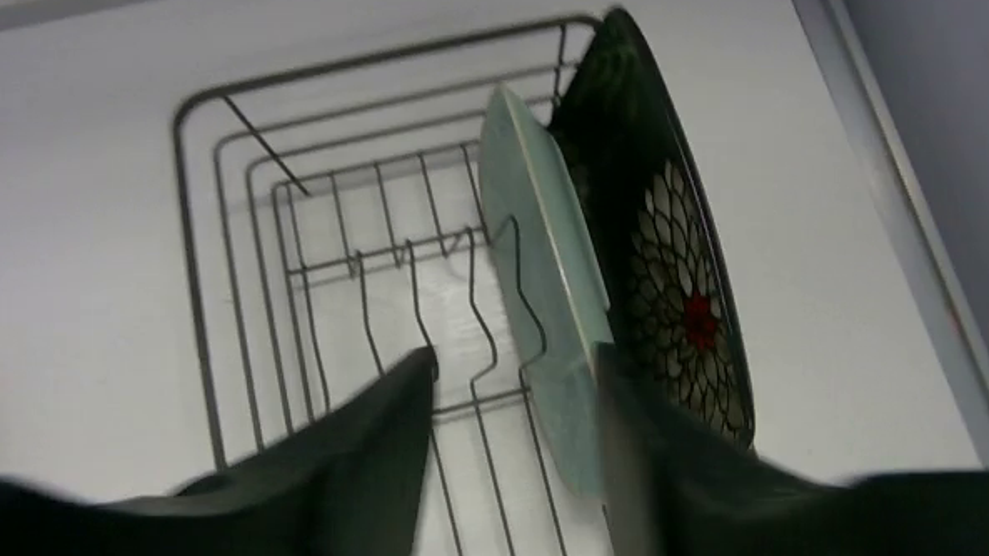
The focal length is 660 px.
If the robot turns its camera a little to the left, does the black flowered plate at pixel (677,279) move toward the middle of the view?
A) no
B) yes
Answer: A) no
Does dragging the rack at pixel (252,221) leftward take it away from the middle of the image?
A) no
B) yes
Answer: B) yes
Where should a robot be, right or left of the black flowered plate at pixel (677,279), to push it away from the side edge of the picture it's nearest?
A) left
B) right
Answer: B) right
